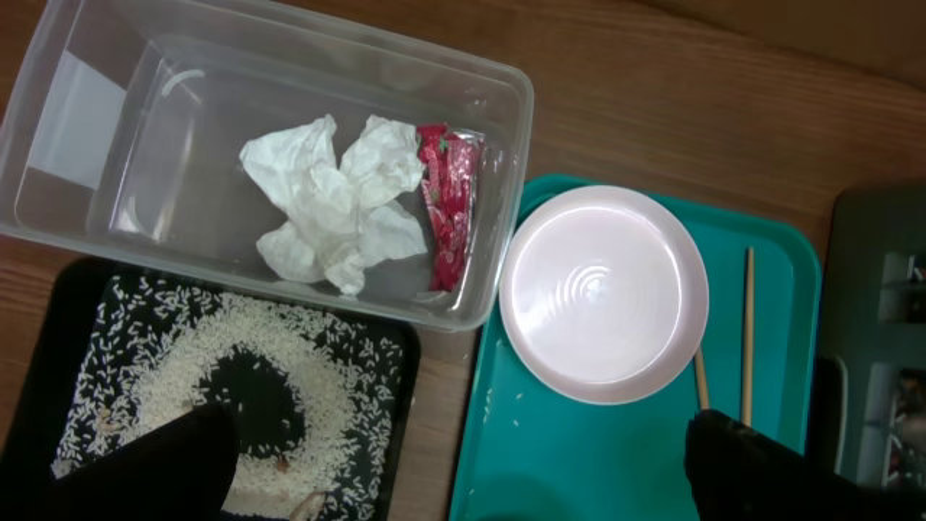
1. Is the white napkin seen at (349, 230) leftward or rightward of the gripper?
Left.
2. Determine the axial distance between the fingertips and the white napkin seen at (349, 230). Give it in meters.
0.264m.
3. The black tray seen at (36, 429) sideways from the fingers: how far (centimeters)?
Left by 32.2cm.
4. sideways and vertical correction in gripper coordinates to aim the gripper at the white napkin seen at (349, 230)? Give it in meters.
Left by 0.088m / down by 0.065m.
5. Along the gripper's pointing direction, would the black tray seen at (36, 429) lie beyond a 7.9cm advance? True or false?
True.
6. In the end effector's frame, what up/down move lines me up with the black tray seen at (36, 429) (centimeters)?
Down by 19.5cm.
